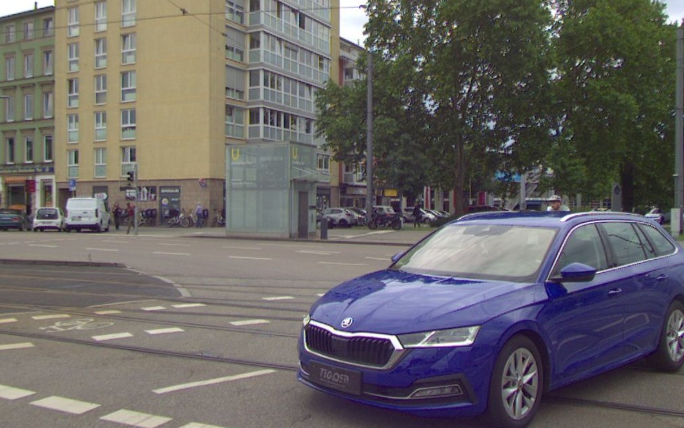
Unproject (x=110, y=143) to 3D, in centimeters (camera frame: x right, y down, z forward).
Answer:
(-1744, -512, 4961)

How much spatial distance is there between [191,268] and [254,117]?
35590 millimetres

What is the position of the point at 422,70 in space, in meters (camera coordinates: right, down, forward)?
(5.44, -9.55, 47.34)

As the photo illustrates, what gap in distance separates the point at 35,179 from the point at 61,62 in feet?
30.8

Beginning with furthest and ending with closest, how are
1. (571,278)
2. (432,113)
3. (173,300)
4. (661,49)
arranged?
(432,113) → (661,49) → (173,300) → (571,278)

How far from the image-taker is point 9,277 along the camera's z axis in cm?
1435

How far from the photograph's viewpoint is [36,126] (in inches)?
2102

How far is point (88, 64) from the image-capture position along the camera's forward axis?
50.5m

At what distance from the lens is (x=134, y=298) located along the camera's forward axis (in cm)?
1127

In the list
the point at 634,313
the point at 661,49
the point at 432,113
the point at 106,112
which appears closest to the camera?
the point at 634,313

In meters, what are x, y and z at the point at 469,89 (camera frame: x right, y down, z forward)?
(8.45, -7.96, 46.19)

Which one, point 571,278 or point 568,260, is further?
point 568,260

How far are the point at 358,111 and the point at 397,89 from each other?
4.88 meters

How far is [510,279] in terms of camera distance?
5132 millimetres

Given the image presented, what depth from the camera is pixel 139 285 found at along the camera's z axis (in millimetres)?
13111

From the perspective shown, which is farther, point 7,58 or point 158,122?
point 7,58

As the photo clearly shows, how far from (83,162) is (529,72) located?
108 ft

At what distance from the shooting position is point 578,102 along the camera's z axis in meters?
56.9

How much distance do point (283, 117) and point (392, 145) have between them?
1027 cm

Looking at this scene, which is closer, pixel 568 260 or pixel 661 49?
pixel 568 260

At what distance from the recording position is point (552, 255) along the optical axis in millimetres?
5491

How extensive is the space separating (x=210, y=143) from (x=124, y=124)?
345 inches

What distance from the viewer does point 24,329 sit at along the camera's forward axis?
8253mm
